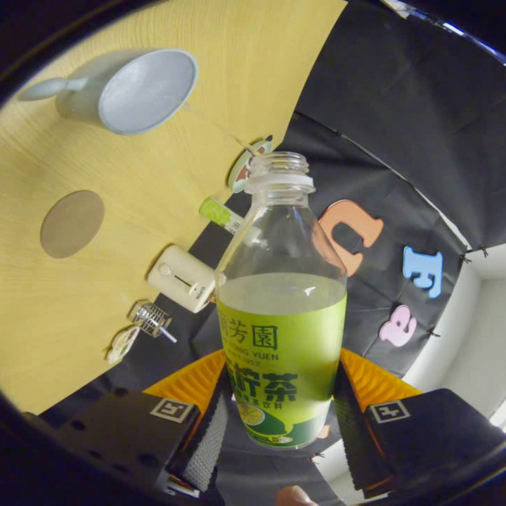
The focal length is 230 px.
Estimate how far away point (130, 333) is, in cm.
60.9
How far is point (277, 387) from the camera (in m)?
0.085
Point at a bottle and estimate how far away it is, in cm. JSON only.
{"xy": [281, 271], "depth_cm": 8.7}
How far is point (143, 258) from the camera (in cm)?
50.4
